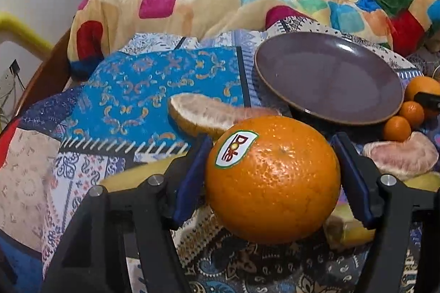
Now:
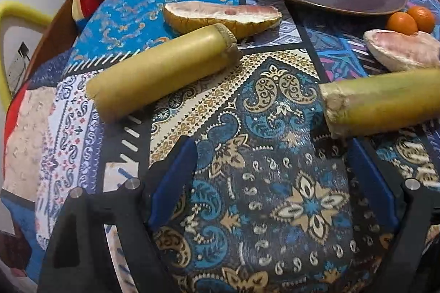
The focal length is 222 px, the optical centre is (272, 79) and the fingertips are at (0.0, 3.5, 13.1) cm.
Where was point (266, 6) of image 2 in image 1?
[269, 107]
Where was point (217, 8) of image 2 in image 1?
[225, 114]
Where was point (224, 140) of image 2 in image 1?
[237, 249]
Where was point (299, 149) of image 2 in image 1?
[301, 256]
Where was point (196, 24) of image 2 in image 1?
[205, 131]
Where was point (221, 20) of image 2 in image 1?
[230, 134]
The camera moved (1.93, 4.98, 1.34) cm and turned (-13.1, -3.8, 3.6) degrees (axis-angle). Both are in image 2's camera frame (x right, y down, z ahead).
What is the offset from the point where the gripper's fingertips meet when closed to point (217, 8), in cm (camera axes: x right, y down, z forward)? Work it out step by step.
Match in image 1: (225, 114)
Lens distortion: too large to triangulate
Depth by eye ≈ 17.6 cm
Right of the camera ≈ -4.6 cm
Down from the camera ≈ -6.0 cm
Offset = (right, down, depth) - fingertips = (-4.6, -6.0, 17.6) - (0.0, 3.5, 13.1) = (-4.6, -9.5, 4.5) cm
Between the fingers? no
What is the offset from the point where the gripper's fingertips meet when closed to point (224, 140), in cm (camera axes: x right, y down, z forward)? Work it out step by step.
Match in image 1: (237, 249)
Lens distortion: too large to triangulate
Depth by eye ≈ 12.4 cm
Right of the camera ≈ -2.8 cm
Down from the camera ≈ 3.6 cm
Offset = (right, down, depth) - fingertips = (-2.8, 3.6, 12.4) - (0.0, 3.5, 13.1) = (-2.8, 0.1, -0.7) cm
Between the fingers? maybe
